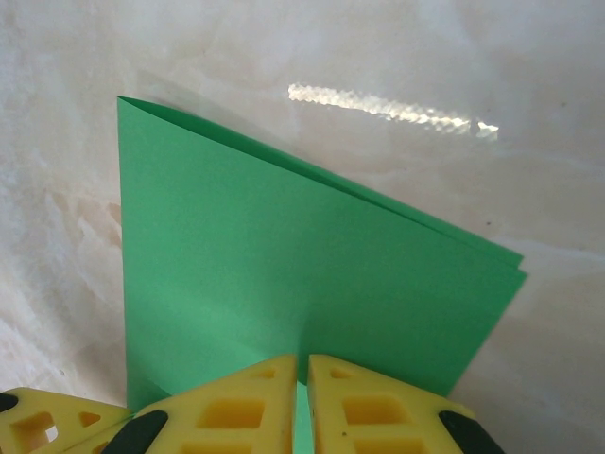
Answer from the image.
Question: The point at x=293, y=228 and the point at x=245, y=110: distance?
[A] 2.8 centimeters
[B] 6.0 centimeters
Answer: A

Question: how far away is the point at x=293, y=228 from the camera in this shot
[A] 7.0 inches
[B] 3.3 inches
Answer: B

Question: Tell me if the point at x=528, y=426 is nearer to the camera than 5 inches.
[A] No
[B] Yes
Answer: B

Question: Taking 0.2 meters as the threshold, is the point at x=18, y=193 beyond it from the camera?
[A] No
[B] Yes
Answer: A

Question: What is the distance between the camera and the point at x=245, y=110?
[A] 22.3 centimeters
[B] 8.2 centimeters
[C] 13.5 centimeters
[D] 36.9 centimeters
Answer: B

